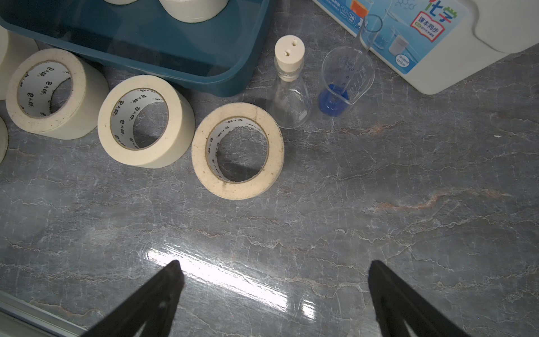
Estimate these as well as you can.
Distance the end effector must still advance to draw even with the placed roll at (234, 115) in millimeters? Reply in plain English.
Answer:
Only counting the approach direction, the placed roll at (234, 115) is forward of the fingertip plane by 183 millimetres.
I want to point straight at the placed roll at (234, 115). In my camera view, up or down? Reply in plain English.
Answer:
Judging by the wrist camera, the tool tip reaches alignment with the placed roll at (234, 115) by moving up.
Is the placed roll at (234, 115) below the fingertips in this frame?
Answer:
No.
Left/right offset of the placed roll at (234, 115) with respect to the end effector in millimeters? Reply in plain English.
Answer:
Laterally, the placed roll at (234, 115) lies away from the gripper tips by 53 millimetres left.
